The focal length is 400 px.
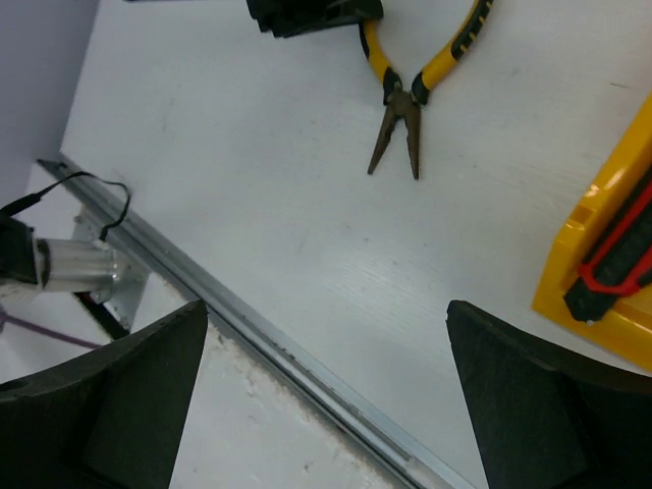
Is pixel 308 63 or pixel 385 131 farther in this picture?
pixel 308 63

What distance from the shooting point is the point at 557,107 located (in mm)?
255

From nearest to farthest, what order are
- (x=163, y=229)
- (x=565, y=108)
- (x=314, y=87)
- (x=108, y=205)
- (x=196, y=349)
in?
1. (x=196, y=349)
2. (x=565, y=108)
3. (x=314, y=87)
4. (x=163, y=229)
5. (x=108, y=205)

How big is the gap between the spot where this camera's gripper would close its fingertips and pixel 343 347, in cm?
19.5

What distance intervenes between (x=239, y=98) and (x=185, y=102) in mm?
92

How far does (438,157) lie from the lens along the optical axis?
0.973 ft

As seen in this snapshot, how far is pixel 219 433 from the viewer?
0.40 metres

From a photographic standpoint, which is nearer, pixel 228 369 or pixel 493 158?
pixel 493 158

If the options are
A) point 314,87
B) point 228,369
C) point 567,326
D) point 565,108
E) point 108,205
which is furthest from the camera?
point 108,205

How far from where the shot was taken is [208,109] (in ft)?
1.46

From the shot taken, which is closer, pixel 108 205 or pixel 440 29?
pixel 440 29

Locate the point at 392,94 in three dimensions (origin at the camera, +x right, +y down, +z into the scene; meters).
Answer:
(0.048, -0.119, 0.310)

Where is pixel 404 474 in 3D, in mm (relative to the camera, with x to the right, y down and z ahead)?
(56, 171, 299)

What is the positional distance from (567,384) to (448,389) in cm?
22.7

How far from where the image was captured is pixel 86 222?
56.8 cm

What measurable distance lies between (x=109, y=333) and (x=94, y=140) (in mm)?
286

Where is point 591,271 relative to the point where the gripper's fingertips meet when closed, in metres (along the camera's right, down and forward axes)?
(0.132, -0.011, 0.049)

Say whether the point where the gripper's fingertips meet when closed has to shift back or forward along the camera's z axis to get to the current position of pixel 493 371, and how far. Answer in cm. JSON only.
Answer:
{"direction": "back", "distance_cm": 4.1}

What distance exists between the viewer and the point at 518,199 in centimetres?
26.5

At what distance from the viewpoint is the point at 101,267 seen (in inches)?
19.73

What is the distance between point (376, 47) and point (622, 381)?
1.031 ft

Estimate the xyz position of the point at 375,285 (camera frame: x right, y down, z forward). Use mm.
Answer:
(35, 31, 320)

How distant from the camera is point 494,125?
0.28 metres

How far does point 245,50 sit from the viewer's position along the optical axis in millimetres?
417

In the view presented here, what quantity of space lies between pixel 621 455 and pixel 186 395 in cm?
11.3

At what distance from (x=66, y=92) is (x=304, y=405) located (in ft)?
2.14

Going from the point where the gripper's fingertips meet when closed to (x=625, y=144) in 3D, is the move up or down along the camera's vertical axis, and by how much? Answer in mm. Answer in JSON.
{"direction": "up", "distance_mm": 68}
